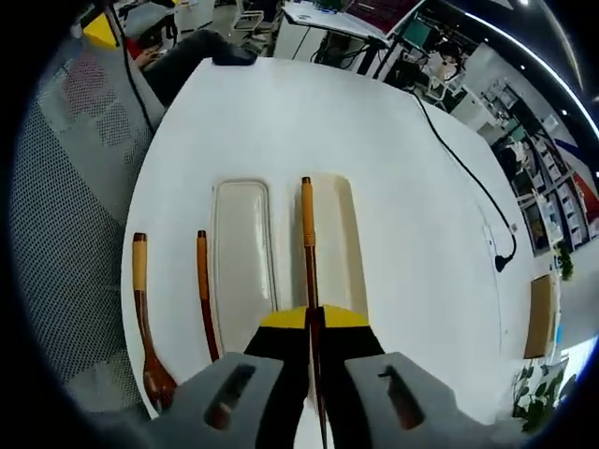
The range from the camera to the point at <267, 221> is 184 mm.
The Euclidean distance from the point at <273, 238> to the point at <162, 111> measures 263 mm.
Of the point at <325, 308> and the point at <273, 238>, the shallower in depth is the point at <325, 308>.
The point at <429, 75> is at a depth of 1470 mm.
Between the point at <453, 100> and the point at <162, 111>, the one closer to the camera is the point at <162, 111>.
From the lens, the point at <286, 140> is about 235 mm away.
